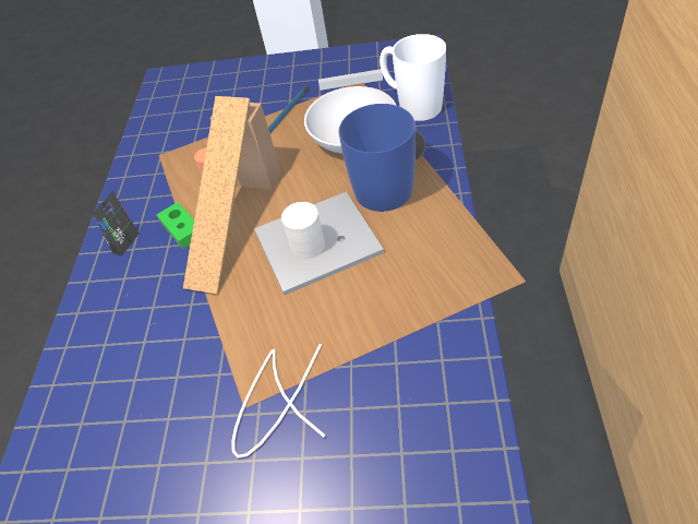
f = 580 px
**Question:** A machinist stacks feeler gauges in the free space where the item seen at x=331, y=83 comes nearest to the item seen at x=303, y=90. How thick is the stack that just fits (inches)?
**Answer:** 0.7

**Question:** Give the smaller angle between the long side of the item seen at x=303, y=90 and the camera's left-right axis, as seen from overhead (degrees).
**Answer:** 62

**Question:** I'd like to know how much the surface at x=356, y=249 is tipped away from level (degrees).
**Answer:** 0

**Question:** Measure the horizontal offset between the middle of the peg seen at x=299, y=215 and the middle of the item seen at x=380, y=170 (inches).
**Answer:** 5.3

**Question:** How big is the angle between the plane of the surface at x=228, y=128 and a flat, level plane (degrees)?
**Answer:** 33

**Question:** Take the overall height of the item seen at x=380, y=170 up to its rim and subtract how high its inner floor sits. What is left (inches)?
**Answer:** 3.8

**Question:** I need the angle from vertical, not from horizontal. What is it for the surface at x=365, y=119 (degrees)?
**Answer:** 1

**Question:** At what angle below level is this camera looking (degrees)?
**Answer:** 51

